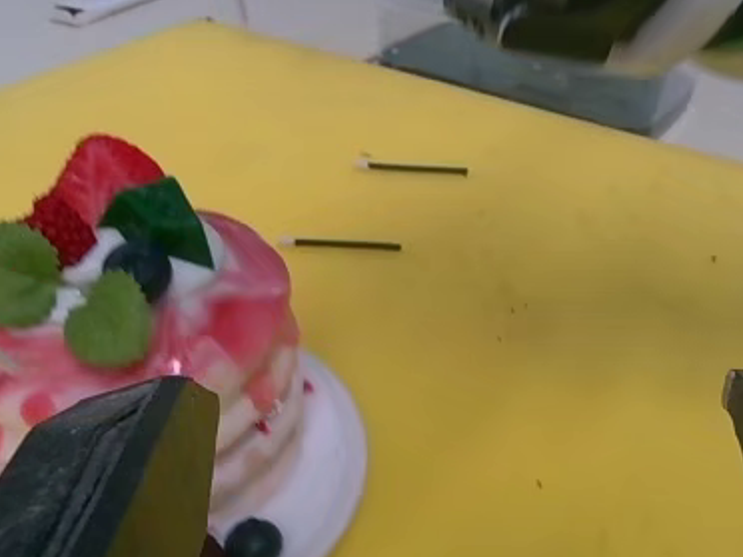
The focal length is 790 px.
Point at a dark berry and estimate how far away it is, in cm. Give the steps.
Pixel: (254, 544)
Opposite edges: (226, 545), (282, 545)
Size in pixels = 282 - 226 = 56 px
Actual size ≈ 1.4 cm
Distance = focal length × actual size / size in pixels = 790 × 1.4 / 56 = 19.8 cm
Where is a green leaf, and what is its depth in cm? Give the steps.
Pixel: (14, 270)
Opposite edges: (13, 224), (13, 326)
Size in pixels = 326 - 224 = 102 px
Actual size ≈ 2.2 cm
Distance = focal length × actual size / size in pixels = 790 × 2.2 / 102 = 17.0 cm
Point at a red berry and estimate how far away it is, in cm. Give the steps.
Pixel: (54, 220)
Opposite edges: (35, 204), (85, 253)
Size in pixels = √((85 - 35)² + (253 - 204)²) = 70 px
Actual size ≈ 1.6 cm
Distance = focal length × actual size / size in pixels = 790 × 1.6 / 70 = 18.1 cm
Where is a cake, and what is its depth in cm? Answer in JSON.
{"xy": [116, 286], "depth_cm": 17.0}
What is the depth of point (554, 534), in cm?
22.8
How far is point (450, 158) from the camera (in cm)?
41.3
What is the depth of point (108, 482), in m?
0.067
